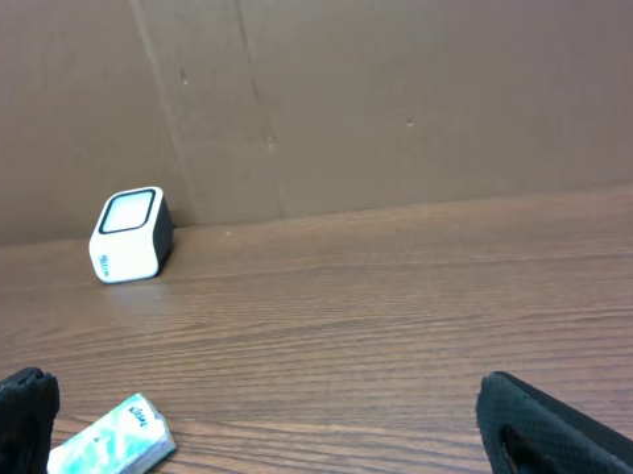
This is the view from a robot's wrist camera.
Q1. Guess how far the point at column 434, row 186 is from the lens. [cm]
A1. 61.4 cm

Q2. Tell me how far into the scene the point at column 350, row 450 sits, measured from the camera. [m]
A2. 0.289 m

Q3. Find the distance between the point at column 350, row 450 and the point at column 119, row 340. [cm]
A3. 27.8 cm

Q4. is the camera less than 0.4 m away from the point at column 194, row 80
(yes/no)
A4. No

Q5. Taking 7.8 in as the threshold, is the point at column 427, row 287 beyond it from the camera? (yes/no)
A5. Yes

